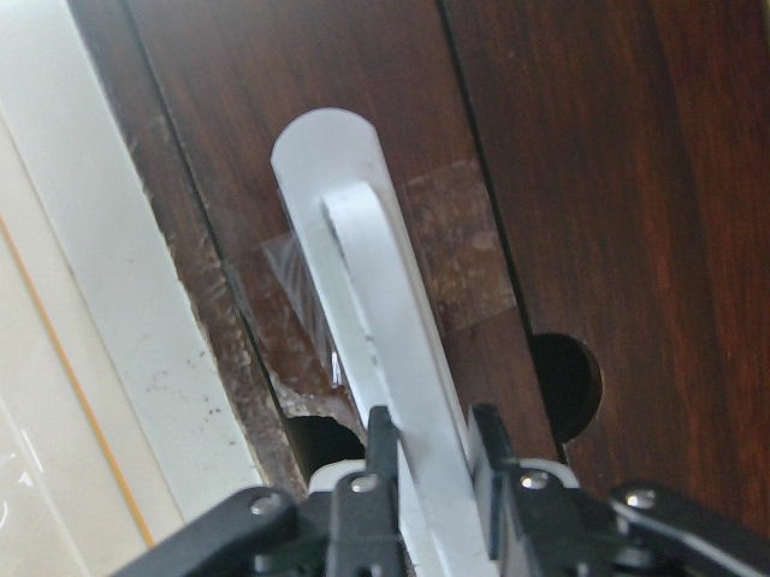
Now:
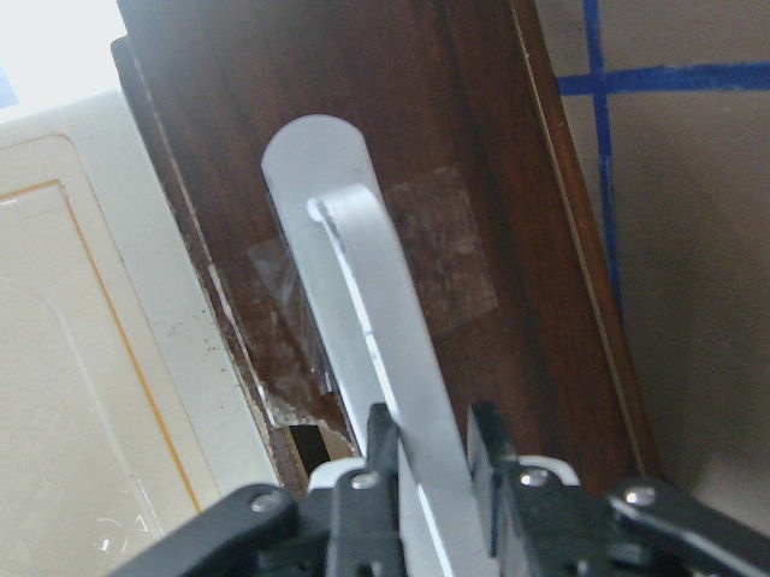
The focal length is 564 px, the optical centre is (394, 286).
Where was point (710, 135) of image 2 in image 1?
out of view
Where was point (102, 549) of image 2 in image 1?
out of view
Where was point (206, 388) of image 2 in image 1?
[206, 470]
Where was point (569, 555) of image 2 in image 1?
on the gripper
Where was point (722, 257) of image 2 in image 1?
out of view
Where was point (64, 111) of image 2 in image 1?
out of view
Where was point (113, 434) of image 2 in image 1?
[69, 532]
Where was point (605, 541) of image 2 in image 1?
on the gripper
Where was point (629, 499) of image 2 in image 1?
on the gripper
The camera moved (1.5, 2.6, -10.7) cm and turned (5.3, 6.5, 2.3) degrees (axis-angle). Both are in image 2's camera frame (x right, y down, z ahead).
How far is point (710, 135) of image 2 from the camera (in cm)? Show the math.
In image 1: out of view, so can't triangulate
Depth: about 22.1 cm
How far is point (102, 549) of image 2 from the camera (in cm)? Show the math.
In image 1: out of view, so can't triangulate
Depth: about 26.0 cm
